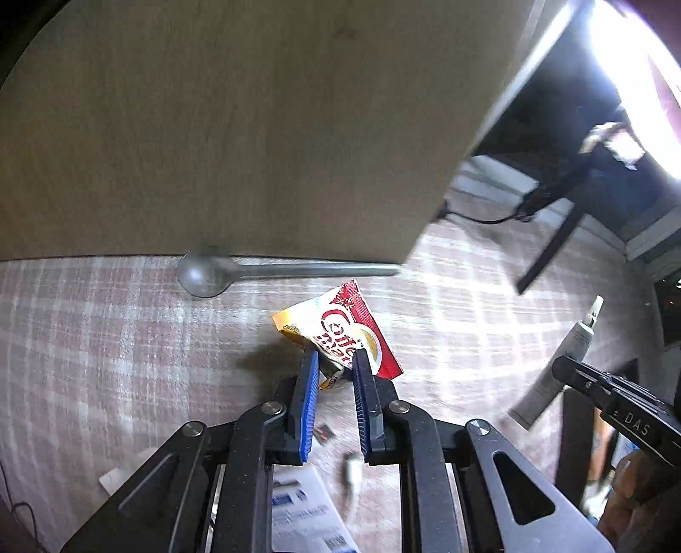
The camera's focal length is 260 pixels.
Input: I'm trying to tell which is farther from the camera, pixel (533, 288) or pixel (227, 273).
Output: Between pixel (227, 273) and pixel (533, 288), the one that lies farther from the camera is pixel (533, 288).
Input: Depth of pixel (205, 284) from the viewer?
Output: Measured from the camera, pixel (205, 284) is 0.142 metres away.
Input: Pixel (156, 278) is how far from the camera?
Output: The distance from the camera to pixel (156, 278) is 0.140 metres.
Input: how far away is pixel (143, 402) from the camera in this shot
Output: The depth of pixel (143, 402) is 0.109 metres.
